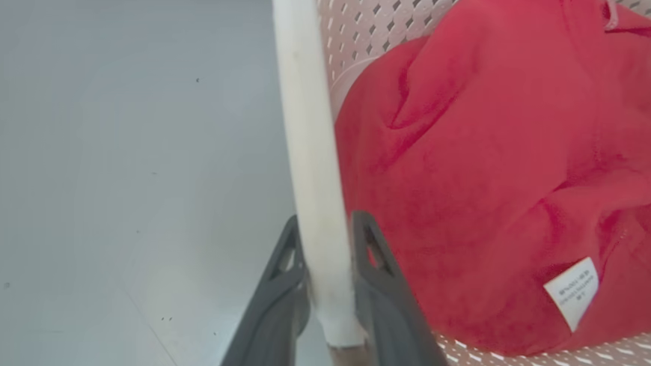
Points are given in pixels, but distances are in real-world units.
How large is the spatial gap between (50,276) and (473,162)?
0.929ft

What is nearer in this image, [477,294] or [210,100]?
[477,294]

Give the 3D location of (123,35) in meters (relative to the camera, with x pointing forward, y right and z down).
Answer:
(0.286, -0.151, -0.111)

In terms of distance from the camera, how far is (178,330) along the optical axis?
0.834 ft

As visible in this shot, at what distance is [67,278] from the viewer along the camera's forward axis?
0.255 metres

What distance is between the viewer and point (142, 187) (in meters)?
0.270

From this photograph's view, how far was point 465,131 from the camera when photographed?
0.634 ft

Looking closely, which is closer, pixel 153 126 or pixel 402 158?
pixel 402 158

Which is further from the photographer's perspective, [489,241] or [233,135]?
[233,135]

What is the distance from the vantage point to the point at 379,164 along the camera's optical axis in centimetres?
20.6

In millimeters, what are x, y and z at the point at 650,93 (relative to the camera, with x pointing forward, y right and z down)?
(218, 202, -56)

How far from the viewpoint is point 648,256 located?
19.9 centimetres

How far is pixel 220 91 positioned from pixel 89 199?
12.0 cm

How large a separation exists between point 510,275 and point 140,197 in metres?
0.245

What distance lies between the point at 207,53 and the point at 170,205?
4.63 inches

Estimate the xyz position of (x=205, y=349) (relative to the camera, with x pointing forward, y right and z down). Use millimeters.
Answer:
(252, -81, 114)

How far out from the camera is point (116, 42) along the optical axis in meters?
0.285

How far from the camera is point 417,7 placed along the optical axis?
21.1 cm

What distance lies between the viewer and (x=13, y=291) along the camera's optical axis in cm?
25.1

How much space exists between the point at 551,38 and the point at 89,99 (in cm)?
31.0

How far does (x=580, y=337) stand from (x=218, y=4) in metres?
0.325
